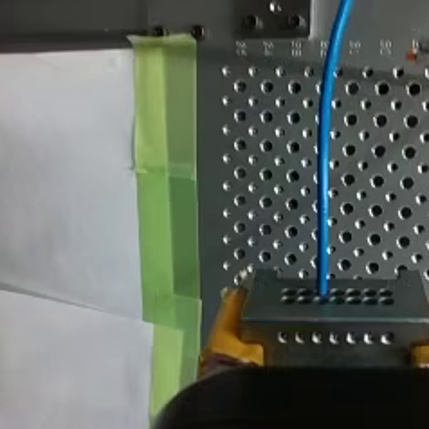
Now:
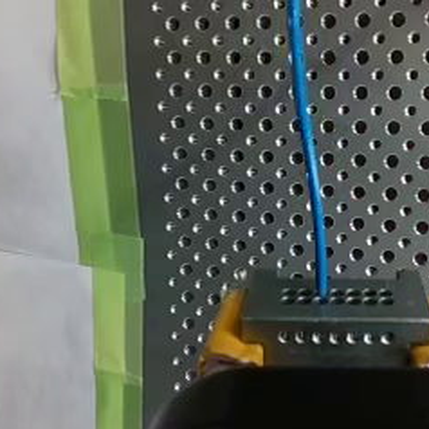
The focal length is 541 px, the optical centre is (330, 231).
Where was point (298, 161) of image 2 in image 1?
[347, 240]
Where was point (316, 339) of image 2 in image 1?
moved
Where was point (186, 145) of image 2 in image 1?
[246, 220]
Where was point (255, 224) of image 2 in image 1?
hidden
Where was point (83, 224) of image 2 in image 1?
[148, 285]
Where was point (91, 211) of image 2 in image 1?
[156, 274]
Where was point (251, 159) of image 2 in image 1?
[304, 236]
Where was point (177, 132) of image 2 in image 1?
[238, 209]
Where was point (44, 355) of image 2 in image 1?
[103, 401]
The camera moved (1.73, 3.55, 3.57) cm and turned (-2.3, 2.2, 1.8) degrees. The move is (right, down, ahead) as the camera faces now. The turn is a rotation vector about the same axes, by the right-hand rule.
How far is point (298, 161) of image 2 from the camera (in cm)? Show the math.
Same point in image 1: (347, 240)
Lens distortion: small
With the camera's turn undone = (347, 240) rotated by (2.3, -2.2, -1.8) degrees = (326, 218)
Shift in y = 218 - 161 = 57 px
Pixels from centre = 218 - 231 = -13 px
Depth = (focal length * move down - pixels from centre * move ahead) / shift = (541 * 3.55 - (-13) * 3.57) / 57 = (1920.55 - (-46.41)) / 57 = 1966.96 / 57 = 34.5 cm
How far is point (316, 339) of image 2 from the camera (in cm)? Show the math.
Same point in image 1: it moved, so can't triangulate
Depth: about 11.4 cm
